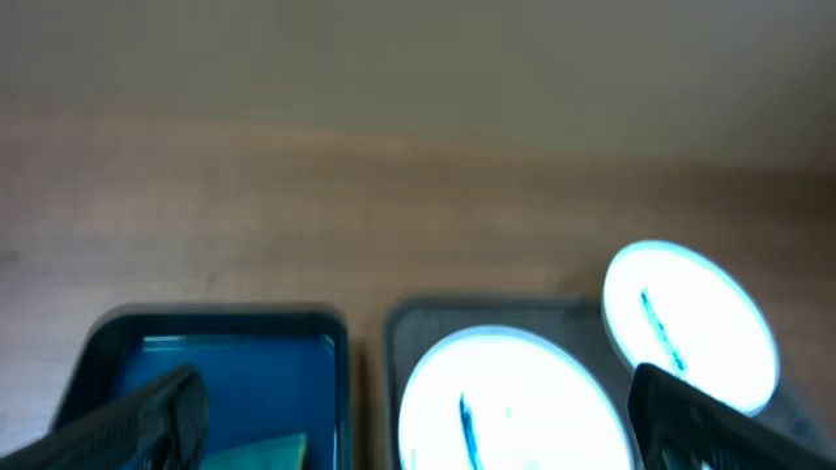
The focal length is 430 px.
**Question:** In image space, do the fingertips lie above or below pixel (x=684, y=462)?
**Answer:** The fingertips appear above pixel (x=684, y=462) in the image.

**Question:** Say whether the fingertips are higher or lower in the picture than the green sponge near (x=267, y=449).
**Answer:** The fingertips are higher in the picture.

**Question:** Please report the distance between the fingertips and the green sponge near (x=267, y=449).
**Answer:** Around 243 millimeters, I'd say.

